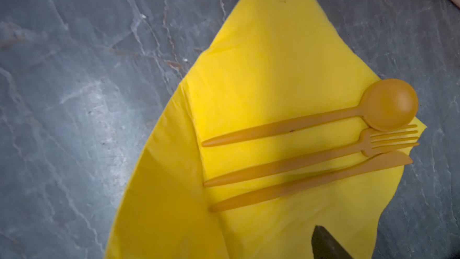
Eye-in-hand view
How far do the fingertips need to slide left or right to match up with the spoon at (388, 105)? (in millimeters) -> right 118 mm
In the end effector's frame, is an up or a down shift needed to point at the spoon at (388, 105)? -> up
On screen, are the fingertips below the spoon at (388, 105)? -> yes
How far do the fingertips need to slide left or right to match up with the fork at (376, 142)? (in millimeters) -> right 113 mm
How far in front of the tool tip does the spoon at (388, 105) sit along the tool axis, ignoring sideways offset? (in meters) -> about 0.079 m
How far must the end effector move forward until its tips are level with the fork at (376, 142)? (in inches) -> about 2.8 in
